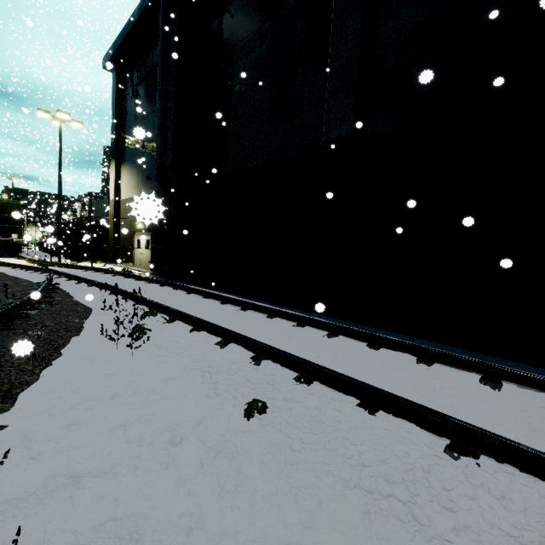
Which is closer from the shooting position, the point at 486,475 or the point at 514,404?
the point at 486,475

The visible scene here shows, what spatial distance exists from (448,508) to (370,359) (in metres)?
2.58

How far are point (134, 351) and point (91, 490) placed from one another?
2708 millimetres

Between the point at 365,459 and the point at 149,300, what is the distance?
600 cm

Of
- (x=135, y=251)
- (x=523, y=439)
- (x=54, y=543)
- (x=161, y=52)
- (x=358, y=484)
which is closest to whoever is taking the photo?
(x=54, y=543)

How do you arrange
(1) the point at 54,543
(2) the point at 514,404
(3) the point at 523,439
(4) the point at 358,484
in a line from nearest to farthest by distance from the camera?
(1) the point at 54,543, (4) the point at 358,484, (3) the point at 523,439, (2) the point at 514,404

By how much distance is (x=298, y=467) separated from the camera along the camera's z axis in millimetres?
2193

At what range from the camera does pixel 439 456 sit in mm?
2248

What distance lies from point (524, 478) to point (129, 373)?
4107 mm

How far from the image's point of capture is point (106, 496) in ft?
6.06

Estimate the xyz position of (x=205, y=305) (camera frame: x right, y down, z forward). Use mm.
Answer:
(-1876, 920, 7648)

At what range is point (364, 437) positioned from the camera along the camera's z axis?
248 cm

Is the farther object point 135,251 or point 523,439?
point 135,251

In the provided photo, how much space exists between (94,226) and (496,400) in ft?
128

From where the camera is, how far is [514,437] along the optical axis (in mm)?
2588

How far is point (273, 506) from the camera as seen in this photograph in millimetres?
1849

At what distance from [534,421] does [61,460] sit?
4.52 metres

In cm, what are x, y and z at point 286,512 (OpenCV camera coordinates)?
(9, 160, 182)

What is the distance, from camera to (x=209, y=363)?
399cm

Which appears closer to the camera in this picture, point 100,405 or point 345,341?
point 100,405

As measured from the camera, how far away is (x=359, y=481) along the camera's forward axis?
2.07 metres

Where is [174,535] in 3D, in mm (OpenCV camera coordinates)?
(-581, 1567, 1625)

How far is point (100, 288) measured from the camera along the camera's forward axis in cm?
866
